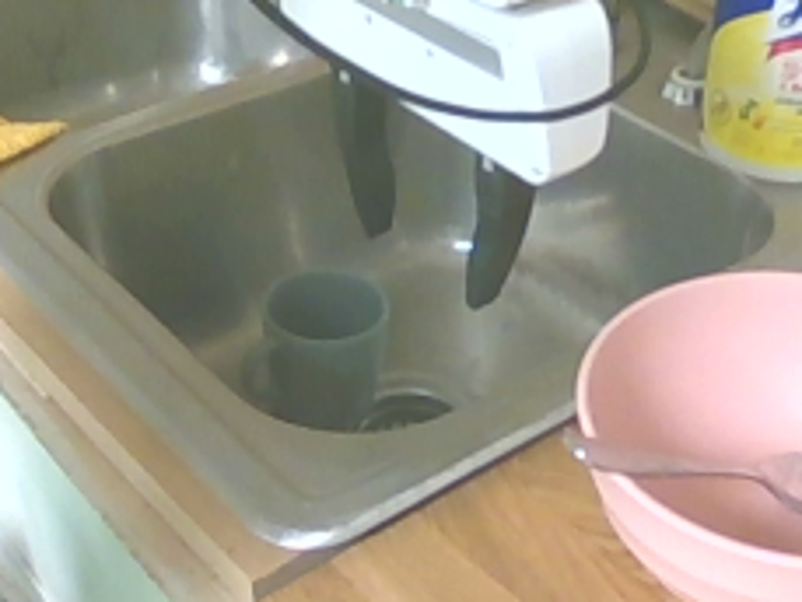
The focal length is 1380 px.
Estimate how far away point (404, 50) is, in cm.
61.7
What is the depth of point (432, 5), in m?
0.592
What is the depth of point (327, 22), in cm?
66.1
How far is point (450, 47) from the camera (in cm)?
58.9
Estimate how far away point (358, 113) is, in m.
0.683
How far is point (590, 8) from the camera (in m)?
0.553
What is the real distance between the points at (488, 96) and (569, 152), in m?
0.043
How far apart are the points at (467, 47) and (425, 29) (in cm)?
2.9
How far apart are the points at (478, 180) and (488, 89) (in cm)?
5.6
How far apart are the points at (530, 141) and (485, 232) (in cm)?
7.7
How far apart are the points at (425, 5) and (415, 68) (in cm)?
3.1
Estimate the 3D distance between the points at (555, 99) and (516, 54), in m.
0.025
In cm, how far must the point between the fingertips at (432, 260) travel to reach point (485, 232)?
7.3
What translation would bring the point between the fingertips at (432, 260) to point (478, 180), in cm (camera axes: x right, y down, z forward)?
2.1, -3.3, -7.9
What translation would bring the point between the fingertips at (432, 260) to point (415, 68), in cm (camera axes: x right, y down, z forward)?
-0.8, -8.3, -8.6
